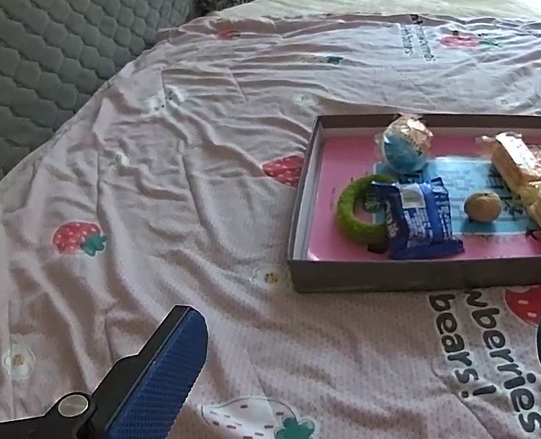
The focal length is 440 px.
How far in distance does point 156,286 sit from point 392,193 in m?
0.221

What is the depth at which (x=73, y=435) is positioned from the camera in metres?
0.072

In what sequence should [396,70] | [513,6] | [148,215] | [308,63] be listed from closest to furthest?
[148,215] < [396,70] < [308,63] < [513,6]

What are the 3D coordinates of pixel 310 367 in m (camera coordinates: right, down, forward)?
(0.025, 0.106, 0.306)

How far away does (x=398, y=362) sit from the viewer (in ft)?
0.989

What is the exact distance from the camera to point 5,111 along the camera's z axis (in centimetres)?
61.0

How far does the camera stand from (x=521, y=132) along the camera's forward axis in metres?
0.464

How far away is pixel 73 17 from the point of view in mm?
742

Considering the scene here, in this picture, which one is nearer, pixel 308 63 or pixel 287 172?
pixel 287 172

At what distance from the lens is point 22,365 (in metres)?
0.332

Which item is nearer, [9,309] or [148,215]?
[9,309]

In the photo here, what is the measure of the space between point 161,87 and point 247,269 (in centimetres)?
43.3

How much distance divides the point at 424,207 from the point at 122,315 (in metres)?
0.272

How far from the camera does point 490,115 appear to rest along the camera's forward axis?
1.529 ft

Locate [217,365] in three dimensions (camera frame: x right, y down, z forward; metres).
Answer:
(-0.042, 0.106, 0.314)

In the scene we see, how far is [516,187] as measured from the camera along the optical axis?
38.7 cm

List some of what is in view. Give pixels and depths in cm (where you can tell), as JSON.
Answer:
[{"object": "blue snack packet", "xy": [418, 218], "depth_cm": 35.5}, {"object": "small brown nut", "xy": [483, 207], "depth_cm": 36.5}, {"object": "round blue wrapped sweet", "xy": [407, 142], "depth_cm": 42.2}, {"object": "green ring", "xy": [353, 204]}, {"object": "shallow pink-lined box tray", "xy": [456, 270], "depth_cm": 32.7}]

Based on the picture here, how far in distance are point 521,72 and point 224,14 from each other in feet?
2.543
